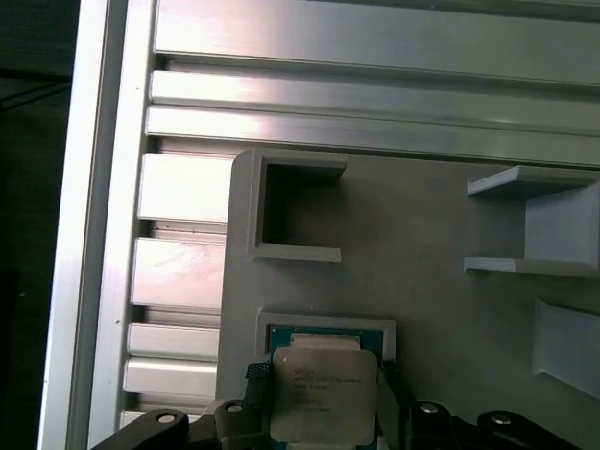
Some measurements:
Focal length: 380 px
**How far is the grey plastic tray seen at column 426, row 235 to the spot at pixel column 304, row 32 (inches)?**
The distance separating the grey plastic tray seen at column 426, row 235 and the spot at pixel column 304, row 32 is roughly 4.4 inches.

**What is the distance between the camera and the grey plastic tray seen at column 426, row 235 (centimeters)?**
From the viewpoint of this photo, the grey plastic tray seen at column 426, row 235 is 17.2 centimeters away.

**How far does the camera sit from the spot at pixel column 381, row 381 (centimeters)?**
Relative to the camera, the spot at pixel column 381, row 381 sits at a depth of 14.6 centimeters.

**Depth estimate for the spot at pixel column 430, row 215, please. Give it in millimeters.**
Measured from the camera, the spot at pixel column 430, row 215 is 173 millimeters away.

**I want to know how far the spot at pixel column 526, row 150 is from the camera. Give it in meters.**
The spot at pixel column 526, row 150 is at a depth of 0.181 meters.

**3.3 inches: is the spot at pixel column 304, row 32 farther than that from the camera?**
yes

